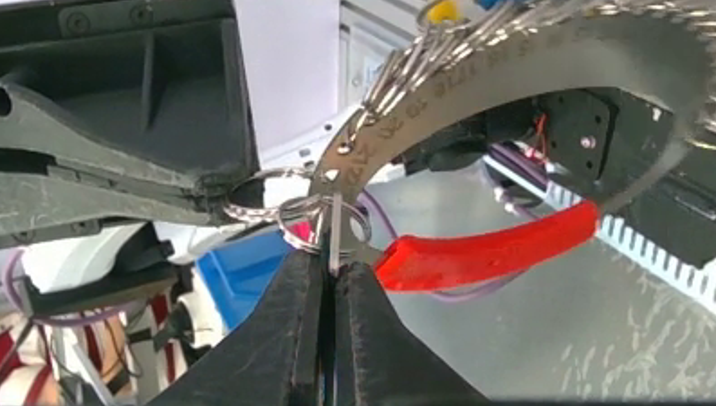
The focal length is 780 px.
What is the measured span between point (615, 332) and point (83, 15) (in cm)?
55.0

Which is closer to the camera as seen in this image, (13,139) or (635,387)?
(13,139)

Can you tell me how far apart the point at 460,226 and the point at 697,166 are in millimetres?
296

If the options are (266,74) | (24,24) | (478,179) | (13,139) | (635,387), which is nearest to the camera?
(13,139)

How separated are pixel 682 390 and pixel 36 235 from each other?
0.535m

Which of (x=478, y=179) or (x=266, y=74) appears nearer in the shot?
(x=478, y=179)

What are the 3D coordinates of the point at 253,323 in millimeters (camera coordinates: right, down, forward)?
(-14, 16, 103)

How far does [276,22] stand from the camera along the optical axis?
872 millimetres

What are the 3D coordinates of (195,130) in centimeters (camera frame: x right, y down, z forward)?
(-3.9, -1.7, 18.6)

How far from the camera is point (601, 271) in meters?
0.654

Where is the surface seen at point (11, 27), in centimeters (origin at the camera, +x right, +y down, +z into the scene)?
(-10.3, -5.2, 22.8)

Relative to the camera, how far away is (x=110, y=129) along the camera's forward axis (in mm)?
192

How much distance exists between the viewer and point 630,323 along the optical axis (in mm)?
640

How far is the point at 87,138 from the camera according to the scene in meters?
0.187

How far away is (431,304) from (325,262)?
0.796m

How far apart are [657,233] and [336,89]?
1.549 feet

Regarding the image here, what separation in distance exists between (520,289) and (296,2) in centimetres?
40.0

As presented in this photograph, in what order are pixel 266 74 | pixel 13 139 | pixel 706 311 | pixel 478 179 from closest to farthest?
pixel 13 139 → pixel 706 311 → pixel 478 179 → pixel 266 74

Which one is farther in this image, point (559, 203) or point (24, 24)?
point (559, 203)

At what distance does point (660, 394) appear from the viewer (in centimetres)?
63.3

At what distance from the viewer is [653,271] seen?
60.5 centimetres

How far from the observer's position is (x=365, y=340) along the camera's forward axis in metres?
0.097

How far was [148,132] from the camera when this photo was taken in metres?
0.186
